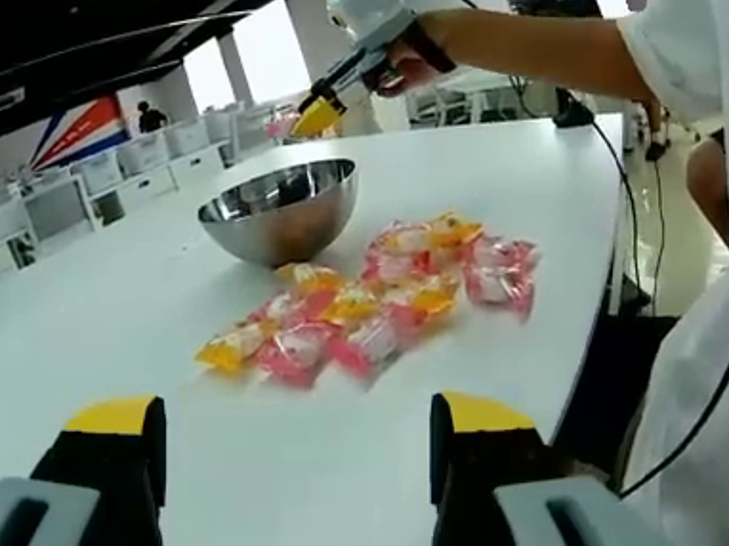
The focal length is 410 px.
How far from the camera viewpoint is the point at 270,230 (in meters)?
0.388

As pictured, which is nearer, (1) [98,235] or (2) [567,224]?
(2) [567,224]

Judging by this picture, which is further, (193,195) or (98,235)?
(193,195)

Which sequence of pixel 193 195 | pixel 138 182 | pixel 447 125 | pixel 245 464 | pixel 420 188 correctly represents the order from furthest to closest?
pixel 447 125 → pixel 138 182 → pixel 193 195 → pixel 420 188 → pixel 245 464

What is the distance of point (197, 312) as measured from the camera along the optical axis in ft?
1.377

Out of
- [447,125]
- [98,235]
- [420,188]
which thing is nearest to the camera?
[420,188]

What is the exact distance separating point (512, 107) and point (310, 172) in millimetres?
2444

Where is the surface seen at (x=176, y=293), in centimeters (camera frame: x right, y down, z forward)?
(-23.7, 3.1, 47.6)

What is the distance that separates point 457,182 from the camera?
59.2 centimetres

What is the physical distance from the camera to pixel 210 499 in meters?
0.200

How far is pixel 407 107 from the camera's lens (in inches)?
172.12

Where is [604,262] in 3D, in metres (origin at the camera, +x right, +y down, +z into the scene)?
(0.213, 0.000, 0.311)

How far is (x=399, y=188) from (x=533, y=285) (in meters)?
0.364

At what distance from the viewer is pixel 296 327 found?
310mm

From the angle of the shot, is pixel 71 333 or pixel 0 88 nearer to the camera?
pixel 71 333

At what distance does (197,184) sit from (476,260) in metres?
1.110

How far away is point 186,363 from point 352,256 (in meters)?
0.215

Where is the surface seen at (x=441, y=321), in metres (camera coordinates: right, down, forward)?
(0.061, 0.039, 0.312)

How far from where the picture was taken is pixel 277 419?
0.257m

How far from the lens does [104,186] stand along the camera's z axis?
6.663 feet

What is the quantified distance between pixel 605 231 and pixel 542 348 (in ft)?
0.575

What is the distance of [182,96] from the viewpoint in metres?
5.292

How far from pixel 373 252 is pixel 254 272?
0.160m
